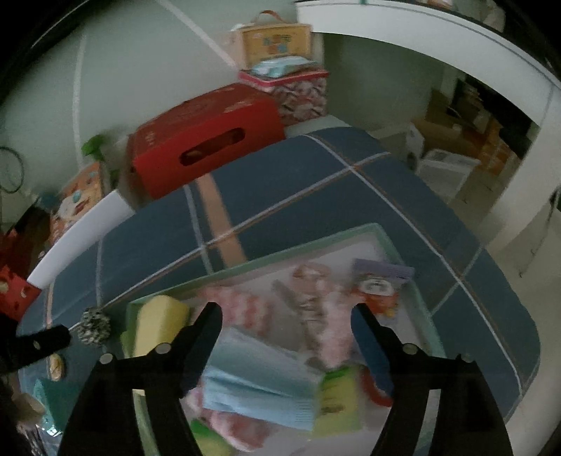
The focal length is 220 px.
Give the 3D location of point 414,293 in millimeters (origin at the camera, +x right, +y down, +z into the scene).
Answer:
(126, 44, 178)

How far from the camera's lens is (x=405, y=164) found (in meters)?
0.537

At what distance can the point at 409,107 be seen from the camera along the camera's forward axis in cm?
97.1

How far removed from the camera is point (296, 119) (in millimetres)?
535

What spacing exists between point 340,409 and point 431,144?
565 millimetres

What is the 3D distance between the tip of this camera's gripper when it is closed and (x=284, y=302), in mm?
89

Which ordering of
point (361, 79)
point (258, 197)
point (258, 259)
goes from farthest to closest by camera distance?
point (361, 79) > point (258, 197) > point (258, 259)

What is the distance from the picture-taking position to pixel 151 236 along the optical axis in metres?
0.287

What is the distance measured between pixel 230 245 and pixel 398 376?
23.4cm

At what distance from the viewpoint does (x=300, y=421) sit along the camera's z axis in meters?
0.124

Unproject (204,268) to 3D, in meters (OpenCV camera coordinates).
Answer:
(-0.096, 0.026, 0.248)

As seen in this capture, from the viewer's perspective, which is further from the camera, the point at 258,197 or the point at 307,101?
the point at 307,101

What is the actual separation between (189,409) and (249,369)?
0.107 m

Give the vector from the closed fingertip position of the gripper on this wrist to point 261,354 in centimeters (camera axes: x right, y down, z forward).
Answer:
(-1.9, 4.7, 2.3)

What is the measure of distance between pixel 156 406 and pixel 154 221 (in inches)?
12.73

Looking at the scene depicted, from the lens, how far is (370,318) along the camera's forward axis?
0.299 feet

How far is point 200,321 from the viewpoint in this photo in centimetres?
8.9

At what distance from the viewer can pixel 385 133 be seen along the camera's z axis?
1.057m

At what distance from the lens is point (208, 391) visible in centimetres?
13.2

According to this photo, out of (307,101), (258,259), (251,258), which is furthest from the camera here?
(307,101)

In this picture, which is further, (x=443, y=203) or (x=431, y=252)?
(x=443, y=203)

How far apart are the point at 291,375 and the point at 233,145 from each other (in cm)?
44.3

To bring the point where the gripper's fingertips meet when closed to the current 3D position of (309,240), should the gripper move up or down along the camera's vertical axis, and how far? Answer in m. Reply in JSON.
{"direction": "up", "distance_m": 0.044}

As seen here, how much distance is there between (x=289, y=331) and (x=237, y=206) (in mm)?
182

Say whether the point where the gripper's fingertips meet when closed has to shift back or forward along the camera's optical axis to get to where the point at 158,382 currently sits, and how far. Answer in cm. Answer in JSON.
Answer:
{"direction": "back", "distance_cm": 7.7}

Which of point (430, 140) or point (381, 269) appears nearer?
point (381, 269)

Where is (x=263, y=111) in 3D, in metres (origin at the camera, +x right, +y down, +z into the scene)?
(-0.045, -0.305, 0.413)
